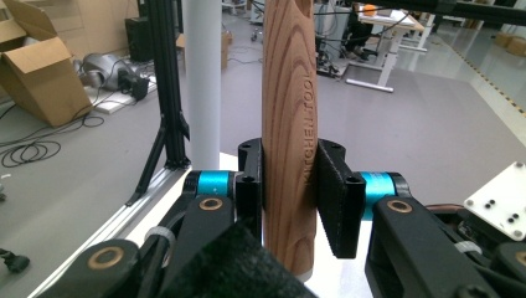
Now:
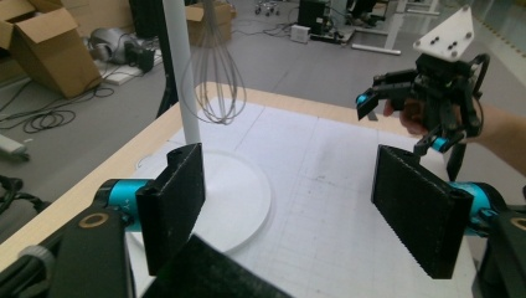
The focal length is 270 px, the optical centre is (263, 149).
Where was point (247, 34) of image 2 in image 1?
[243, 62]
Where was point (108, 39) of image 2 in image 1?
[102, 65]
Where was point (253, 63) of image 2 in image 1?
[249, 95]
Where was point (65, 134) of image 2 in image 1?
[47, 170]
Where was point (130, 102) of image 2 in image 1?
[121, 134]
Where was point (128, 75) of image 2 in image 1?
[119, 103]
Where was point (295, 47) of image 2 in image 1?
hidden
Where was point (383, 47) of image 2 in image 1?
[377, 84]
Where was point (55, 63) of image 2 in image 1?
[43, 92]
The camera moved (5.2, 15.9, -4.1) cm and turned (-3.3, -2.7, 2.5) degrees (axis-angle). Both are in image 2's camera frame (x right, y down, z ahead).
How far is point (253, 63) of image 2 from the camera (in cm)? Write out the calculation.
Match in image 1: (249, 95)
Lens distortion: small
With the camera's turn undone = (249, 95) rotated by (3.3, 2.7, -2.5) degrees = (259, 79)
Disparity in y = 79 - 63 = 16 px
Pixels from centre = 79 - 149 = -70 px
Depth = (focal length · move down - pixels from centre · move ahead) / disparity = (270 · 15.9 - (-70) · (-4.1)) / 16 = (4293 - 287) / 16 = 4006 / 16 = 250.4 cm
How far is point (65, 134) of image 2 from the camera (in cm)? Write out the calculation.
Match in image 1: (47, 170)
Lens distortion: small
With the camera's turn undone = (47, 170) rotated by (3.3, 2.7, -2.5) degrees = (69, 163)
Disparity in y = 163 - 134 = 29 px
Pixels from centre = 163 - 149 = 14 px
Depth = (focal length · move down - pixels from centre · move ahead) / disparity = (270 · 15.9 - 14 · (-4.1)) / 29 = (4293 - (-57.4)) / 29 = 4350.4 / 29 = 150.0 cm
